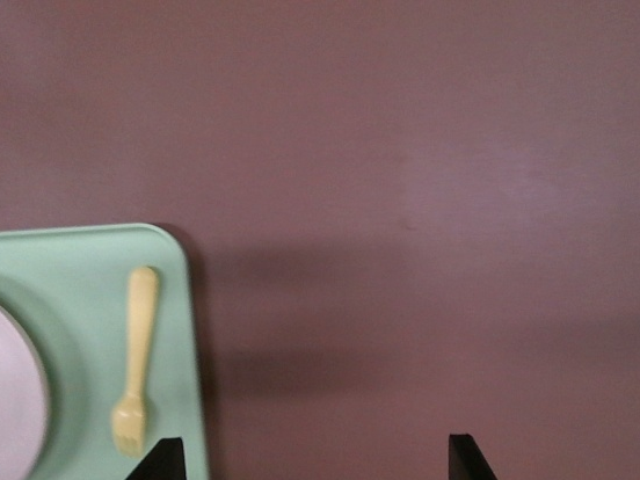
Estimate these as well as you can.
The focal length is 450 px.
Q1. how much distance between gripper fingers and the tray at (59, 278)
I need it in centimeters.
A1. 29.6 centimeters.

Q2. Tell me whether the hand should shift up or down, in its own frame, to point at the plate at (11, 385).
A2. Down.

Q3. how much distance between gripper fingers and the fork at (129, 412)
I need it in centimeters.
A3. 25.9 centimeters.

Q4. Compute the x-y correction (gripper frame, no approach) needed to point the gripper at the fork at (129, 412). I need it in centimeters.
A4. Left: 16.3 centimeters and down: 6.9 centimeters.

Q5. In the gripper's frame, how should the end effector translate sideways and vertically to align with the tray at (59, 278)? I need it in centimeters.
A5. Left: 21.7 centimeters and up: 3.8 centimeters.

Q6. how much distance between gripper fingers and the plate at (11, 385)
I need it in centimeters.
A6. 33.7 centimeters.

